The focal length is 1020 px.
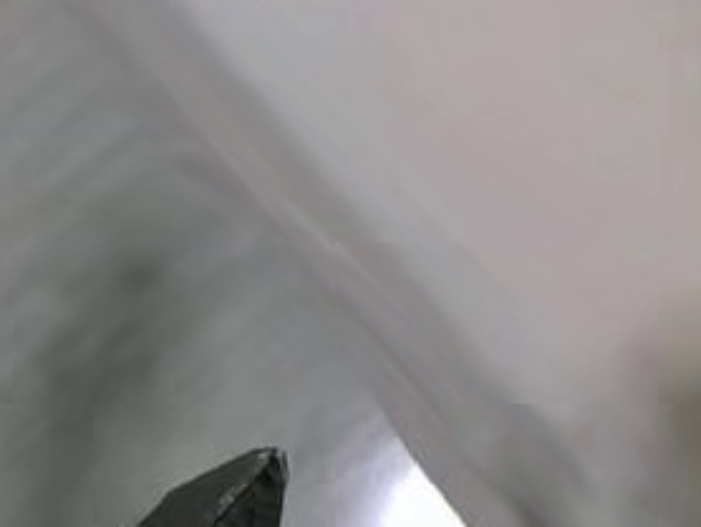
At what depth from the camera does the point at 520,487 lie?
28.4cm

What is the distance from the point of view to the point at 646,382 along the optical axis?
25.7 centimetres

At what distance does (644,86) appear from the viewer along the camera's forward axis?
0.277 metres

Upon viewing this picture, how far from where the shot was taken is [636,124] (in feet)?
0.900

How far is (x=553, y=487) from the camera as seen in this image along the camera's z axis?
0.900ft

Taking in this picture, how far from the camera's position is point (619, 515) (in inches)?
10.29

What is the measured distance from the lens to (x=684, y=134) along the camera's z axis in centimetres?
26.9

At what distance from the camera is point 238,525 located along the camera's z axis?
0.321 feet
